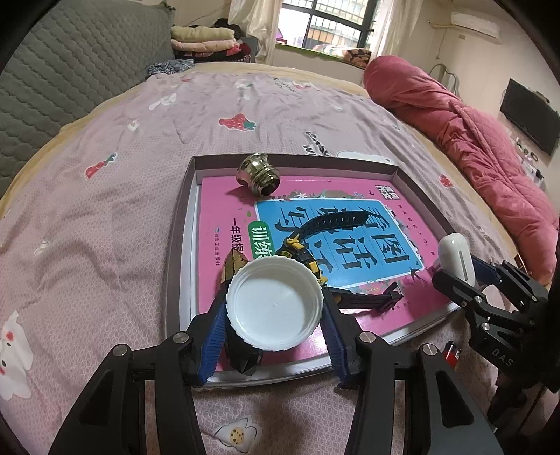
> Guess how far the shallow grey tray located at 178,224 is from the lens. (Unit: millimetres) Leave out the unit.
164
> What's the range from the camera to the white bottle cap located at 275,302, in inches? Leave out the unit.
4
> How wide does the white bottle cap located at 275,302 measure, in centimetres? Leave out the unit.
5
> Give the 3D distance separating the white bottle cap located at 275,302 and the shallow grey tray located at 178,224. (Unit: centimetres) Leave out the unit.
11
